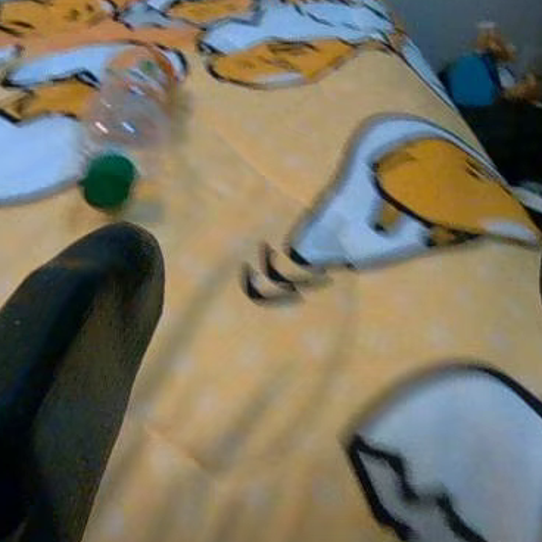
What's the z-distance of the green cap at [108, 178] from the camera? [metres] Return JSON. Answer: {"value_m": 0.289}
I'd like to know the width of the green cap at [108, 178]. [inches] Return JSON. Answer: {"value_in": 0.9}
